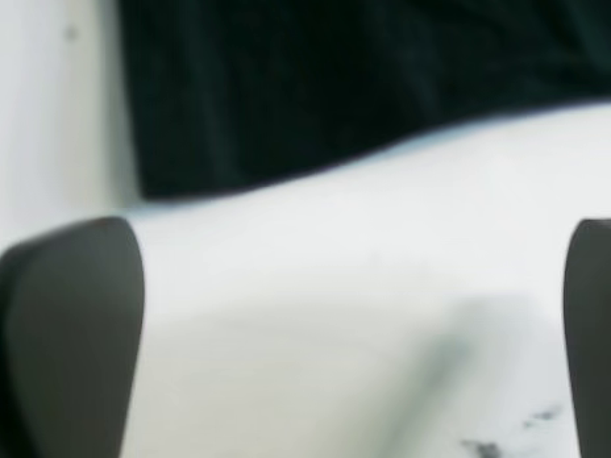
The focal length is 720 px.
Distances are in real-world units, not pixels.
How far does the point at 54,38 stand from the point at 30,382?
10.9cm

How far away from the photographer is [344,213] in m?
0.14

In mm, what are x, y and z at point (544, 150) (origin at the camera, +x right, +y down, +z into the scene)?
(46, -15, 136)

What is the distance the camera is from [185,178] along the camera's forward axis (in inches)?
5.72

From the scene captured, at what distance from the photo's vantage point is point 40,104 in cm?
16.2

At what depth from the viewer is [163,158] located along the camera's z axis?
14.7cm

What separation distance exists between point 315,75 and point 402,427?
72mm

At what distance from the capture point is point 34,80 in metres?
0.16

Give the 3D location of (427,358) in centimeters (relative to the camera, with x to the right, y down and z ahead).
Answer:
(2.2, 2.4, 12.7)

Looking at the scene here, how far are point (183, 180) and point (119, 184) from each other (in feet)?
0.05

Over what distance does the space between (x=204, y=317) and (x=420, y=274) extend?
42mm

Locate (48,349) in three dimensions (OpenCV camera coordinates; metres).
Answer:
(-0.028, 0.014, 0.082)

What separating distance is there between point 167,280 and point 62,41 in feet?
0.20

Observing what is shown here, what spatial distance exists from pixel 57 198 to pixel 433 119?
78mm

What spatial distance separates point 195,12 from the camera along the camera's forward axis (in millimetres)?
159

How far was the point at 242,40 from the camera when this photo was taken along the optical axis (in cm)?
15.4

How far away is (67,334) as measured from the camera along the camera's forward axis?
3.40 inches

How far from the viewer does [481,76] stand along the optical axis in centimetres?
14.1
